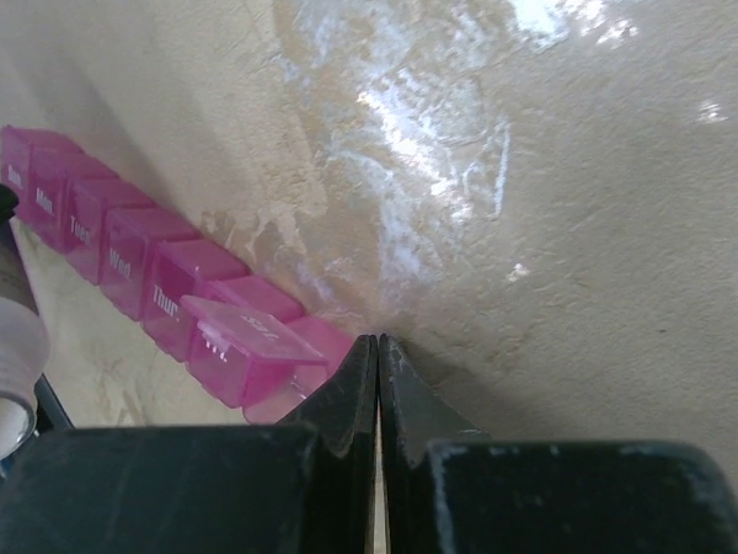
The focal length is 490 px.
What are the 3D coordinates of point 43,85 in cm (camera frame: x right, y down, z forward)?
(-15.7, -9.2, 23.8)

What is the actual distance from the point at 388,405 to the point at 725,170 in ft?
0.277

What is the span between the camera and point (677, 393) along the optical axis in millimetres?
109

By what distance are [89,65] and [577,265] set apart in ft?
0.715

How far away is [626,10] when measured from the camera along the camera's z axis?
0.337ft

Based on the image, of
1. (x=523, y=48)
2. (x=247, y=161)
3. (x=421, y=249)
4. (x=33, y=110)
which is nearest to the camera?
(x=523, y=48)

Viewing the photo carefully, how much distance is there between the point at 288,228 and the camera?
6.58 inches

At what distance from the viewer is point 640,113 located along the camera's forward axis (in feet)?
0.343

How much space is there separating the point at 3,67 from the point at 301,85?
203 millimetres

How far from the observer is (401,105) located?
136 mm

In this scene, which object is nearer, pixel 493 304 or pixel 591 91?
pixel 591 91

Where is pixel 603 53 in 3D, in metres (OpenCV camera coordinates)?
(0.052, -0.050, 0.106)

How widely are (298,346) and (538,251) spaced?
0.076 m

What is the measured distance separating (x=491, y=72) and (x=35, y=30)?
0.749 feet

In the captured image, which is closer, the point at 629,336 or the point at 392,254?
the point at 629,336

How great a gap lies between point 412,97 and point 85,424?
264 mm

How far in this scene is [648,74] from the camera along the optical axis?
0.336ft

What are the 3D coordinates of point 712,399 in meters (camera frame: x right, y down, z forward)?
(0.078, 0.028, 0.105)

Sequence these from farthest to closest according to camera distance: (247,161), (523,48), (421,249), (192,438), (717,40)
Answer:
(247,161)
(421,249)
(523,48)
(717,40)
(192,438)

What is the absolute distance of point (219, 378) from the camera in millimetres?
152

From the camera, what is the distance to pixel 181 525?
0.030 m

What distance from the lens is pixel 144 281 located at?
17.7 cm
